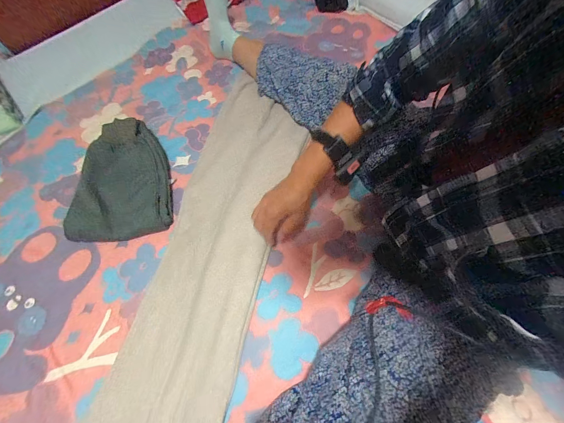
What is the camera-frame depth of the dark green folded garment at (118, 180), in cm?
58.8
